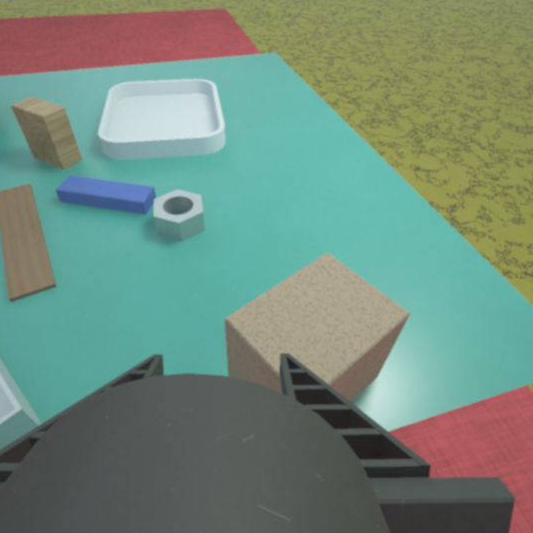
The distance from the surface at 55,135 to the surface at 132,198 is 10.7 cm.
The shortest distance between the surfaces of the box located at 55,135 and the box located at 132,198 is 3.4 cm.
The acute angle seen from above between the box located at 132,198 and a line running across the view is 10°.
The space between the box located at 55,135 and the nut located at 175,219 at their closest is 12.7 cm.
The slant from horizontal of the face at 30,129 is 90°.
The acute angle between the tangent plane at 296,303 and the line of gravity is 90°.
